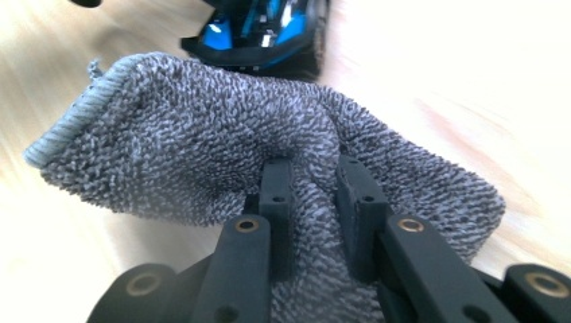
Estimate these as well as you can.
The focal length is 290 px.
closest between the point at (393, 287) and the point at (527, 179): The point at (393, 287)
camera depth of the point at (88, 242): 5.3 inches
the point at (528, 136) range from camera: 4.9 inches
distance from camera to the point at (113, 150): 3.3 inches
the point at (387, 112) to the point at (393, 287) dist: 3.8 inches
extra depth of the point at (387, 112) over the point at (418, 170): 1.8 inches
